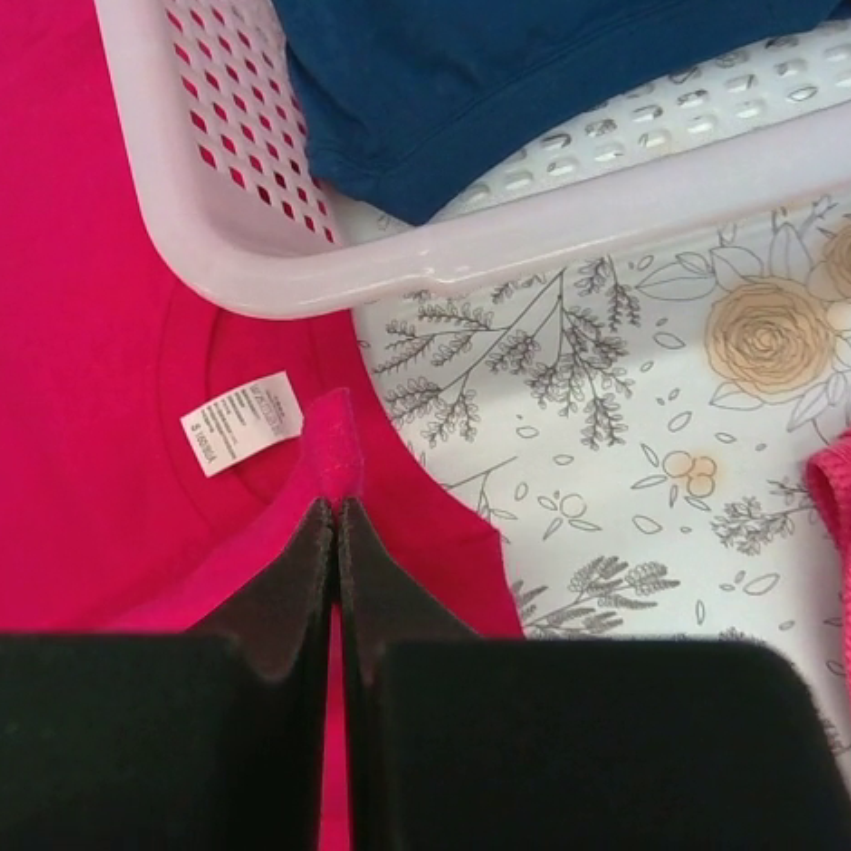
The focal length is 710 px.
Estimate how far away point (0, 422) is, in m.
0.287
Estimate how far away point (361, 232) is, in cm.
26.1
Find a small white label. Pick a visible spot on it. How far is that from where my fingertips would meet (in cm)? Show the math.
Where the fingertips would meet: pixel (336, 516), depth ≈ 14.9 cm
Small white label: pixel (256, 415), depth ≈ 25.4 cm
Ahead = object depth − fingertip depth = 25.4 − 14.9 = 10.5 cm
Right of the fingertips ≈ -3.0 cm
Down from the fingertips ≈ -2.2 cm
Total distance = √(ahead² + right² + down²) = √(10.5² + (-3.0)² + (-2.2)²) = 11.1 cm
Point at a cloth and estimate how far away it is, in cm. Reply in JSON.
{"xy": [424, 80], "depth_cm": 24.8}
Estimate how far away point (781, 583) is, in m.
0.224
